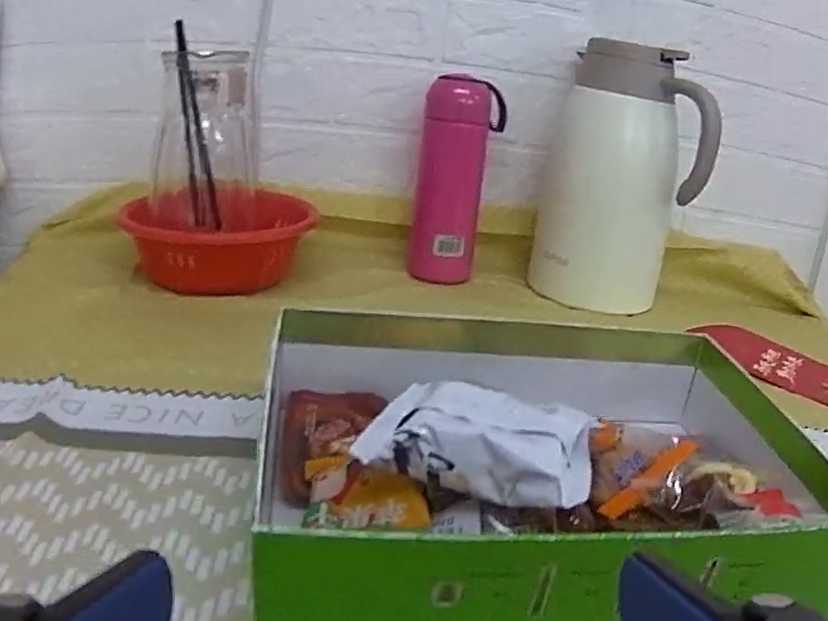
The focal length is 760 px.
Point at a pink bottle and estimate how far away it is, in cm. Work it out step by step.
Position in the image: (459, 123)
Edge pixels: (443, 284), (470, 76)
Size in pixels = sqrt((470 - 443)^2 + (284 - 76)^2) = 210 px
Real size: about 20.0 cm
Depth = focal length * real size / size in pixels = 760 * 20.0 / 210 = 72.4 cm
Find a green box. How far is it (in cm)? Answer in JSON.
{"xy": [358, 596], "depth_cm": 27.3}
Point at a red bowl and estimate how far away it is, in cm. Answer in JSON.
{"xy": [183, 260], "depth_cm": 60.2}
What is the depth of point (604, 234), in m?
0.679
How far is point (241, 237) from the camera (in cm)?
58.8
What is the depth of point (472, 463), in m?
0.311
